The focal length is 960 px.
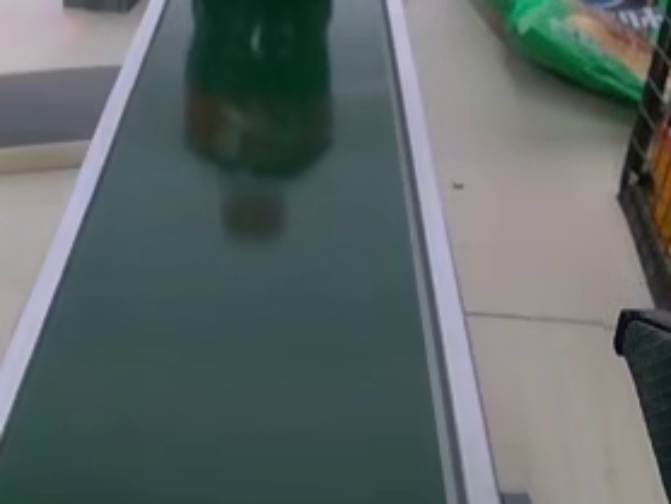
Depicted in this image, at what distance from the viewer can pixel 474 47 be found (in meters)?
0.535

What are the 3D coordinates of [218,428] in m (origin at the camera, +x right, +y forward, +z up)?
(-0.023, 0.181, -0.034)

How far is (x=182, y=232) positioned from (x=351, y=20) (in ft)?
0.505

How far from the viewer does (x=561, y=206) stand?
1.331 feet

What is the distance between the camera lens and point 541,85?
0.498 metres

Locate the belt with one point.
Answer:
(242, 391)

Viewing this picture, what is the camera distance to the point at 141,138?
0.884ft

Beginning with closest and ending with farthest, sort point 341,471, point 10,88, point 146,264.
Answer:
point 341,471
point 146,264
point 10,88

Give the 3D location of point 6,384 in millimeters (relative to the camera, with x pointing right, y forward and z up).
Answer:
(-66, 184, -27)

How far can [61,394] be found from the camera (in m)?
0.183

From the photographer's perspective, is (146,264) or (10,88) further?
(10,88)

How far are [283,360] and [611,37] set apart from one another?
358 millimetres

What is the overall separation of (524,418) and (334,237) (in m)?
0.100

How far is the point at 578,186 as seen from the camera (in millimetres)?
420

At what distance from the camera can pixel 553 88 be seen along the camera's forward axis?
497 mm

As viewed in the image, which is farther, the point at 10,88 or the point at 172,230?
the point at 10,88

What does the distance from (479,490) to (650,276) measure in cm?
21.3

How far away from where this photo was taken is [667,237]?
0.373 m
